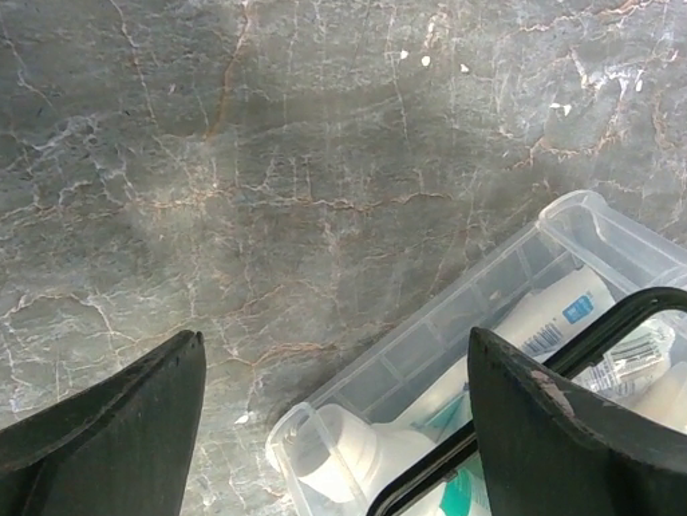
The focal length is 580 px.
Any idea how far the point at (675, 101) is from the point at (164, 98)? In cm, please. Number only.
18.3
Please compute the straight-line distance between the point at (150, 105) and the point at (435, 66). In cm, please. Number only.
7.7
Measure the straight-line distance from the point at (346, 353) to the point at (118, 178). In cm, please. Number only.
10.3
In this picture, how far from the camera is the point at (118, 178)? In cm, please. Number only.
13.9
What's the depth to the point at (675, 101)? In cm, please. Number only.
21.3
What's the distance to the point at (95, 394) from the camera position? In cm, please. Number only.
9.8
